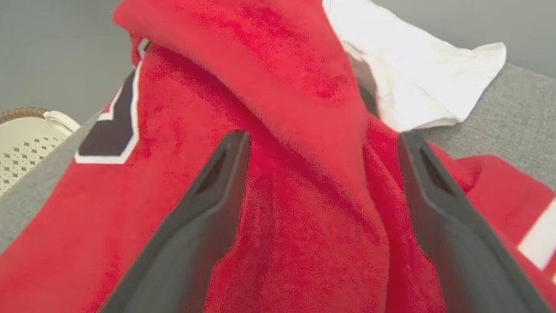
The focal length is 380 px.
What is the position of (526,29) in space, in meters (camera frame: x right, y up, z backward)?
(0.298, 0.152, -0.406)

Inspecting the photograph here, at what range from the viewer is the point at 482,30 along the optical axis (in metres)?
0.447

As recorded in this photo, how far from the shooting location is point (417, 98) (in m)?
0.155

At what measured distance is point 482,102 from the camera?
0.182 m

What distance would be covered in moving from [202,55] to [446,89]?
12.2cm

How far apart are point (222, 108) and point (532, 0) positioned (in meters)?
0.413

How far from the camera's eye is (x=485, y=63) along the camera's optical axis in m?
0.201

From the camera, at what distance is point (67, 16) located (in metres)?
1.015

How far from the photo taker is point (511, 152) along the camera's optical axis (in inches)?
6.34

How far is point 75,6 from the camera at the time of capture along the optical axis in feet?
3.382

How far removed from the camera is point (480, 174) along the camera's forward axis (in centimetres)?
13.6

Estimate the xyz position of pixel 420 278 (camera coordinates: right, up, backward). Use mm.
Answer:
(40, -35, -107)

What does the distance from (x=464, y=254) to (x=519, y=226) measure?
2.80 inches
